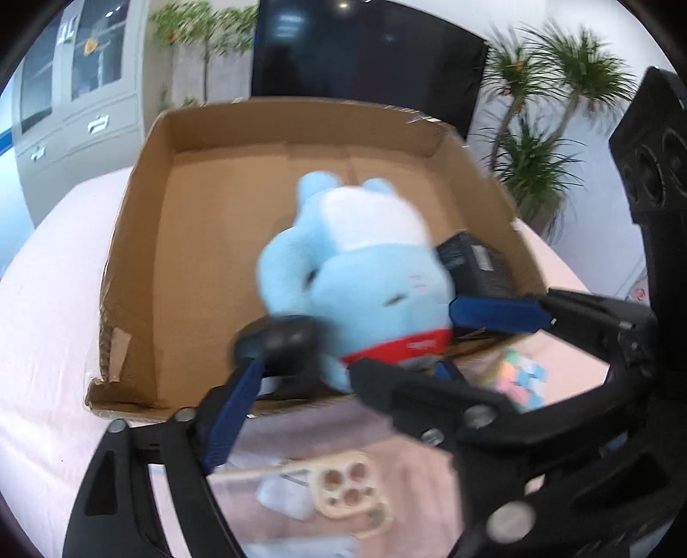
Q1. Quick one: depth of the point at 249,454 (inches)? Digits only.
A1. 6.1

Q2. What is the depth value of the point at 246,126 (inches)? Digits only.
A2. 10.7

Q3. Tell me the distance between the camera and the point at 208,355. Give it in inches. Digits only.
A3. 7.2

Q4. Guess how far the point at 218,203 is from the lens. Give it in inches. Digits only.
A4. 9.7

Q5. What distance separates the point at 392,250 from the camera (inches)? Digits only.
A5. 6.7

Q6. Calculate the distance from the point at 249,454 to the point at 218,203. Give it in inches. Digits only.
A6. 9.3

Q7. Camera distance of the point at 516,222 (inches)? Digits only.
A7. 10.2

